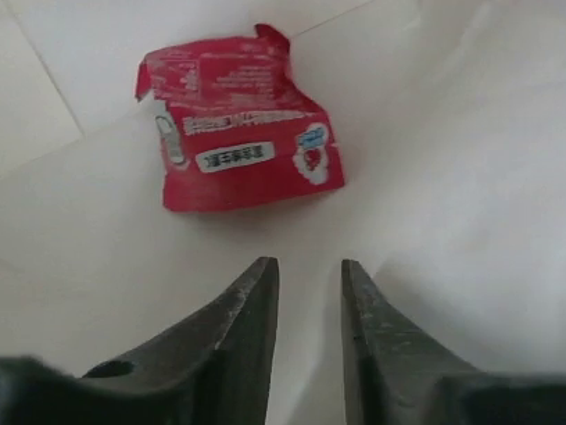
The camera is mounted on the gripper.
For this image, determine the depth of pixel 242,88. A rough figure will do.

Around 9 inches.

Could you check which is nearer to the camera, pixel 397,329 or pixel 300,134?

Closer: pixel 397,329

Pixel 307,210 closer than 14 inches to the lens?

Yes.

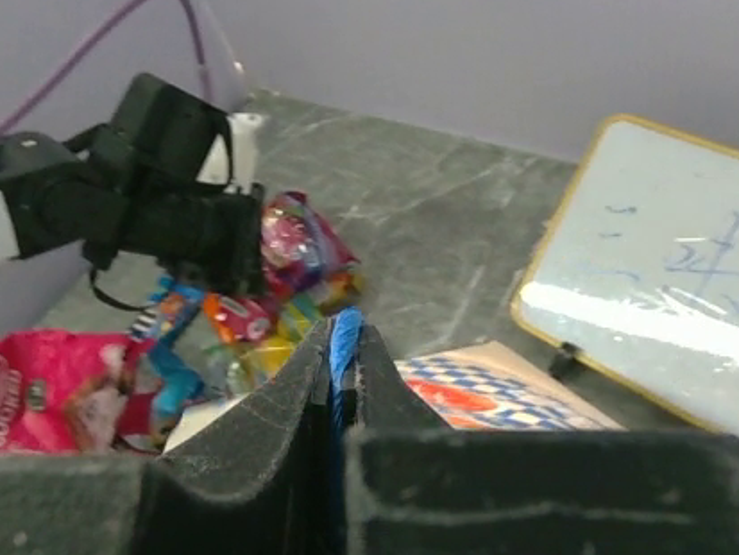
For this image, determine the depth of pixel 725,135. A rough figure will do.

Around 26 inches.

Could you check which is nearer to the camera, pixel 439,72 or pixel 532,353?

Closer: pixel 532,353

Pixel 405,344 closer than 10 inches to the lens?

No.

